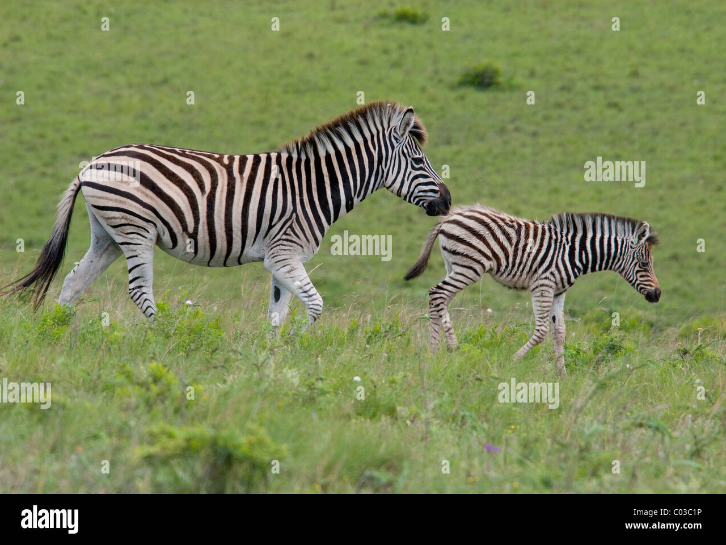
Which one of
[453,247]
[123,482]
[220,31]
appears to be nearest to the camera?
[123,482]

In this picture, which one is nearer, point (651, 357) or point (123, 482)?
point (123, 482)

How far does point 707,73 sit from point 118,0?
32195mm

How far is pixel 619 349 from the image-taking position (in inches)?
599

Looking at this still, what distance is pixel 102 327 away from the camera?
41.8ft

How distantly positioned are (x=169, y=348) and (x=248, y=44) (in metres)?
61.5

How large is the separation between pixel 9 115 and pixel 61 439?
2109 inches

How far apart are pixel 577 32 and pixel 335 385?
63221mm

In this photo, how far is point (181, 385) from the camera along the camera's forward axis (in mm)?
9405

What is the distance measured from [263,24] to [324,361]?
6467 cm

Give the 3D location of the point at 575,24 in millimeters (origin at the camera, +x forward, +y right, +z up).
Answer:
(73575, 10537, 12249)

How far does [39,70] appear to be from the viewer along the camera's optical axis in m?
65.7

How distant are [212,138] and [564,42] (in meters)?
21.0

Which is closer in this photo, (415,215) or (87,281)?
(87,281)

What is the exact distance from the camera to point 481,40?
237ft

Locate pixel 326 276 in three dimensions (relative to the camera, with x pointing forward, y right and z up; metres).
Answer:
(39.53, -0.97, -0.11)

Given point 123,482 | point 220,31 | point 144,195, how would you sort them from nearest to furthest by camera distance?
point 123,482 → point 144,195 → point 220,31

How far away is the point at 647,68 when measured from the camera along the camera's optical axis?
65889 mm

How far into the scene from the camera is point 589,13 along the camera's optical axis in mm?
75763

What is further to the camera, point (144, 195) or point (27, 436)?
point (144, 195)

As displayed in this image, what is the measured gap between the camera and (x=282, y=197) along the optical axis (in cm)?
1467

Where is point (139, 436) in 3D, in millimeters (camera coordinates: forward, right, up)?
(8538, -1285, -940)

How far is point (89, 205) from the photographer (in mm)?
13825
